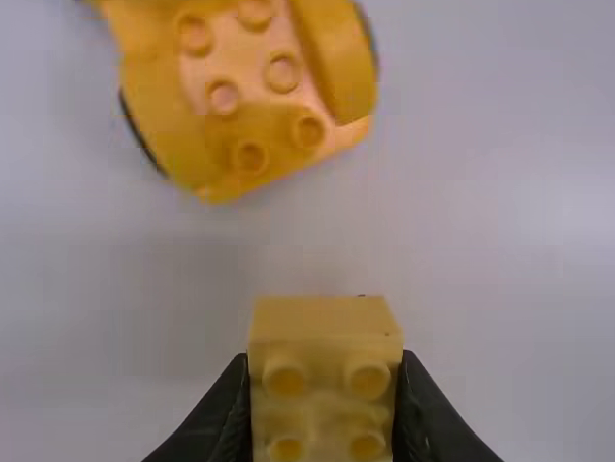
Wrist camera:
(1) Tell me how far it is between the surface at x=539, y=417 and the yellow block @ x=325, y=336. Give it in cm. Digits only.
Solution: 13.0
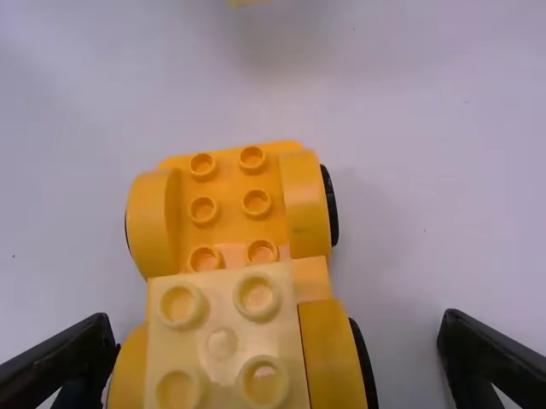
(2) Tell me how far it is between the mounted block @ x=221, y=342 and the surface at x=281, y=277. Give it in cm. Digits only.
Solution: 1.7
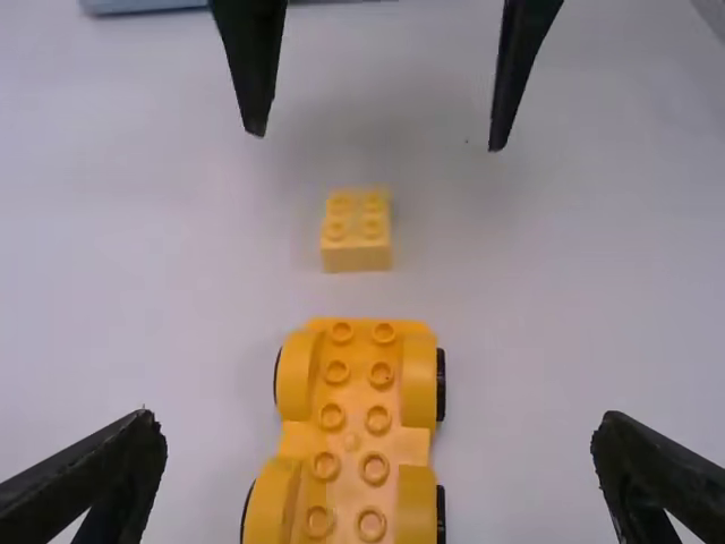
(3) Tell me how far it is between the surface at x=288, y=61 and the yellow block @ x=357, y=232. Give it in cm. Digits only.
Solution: 19.8
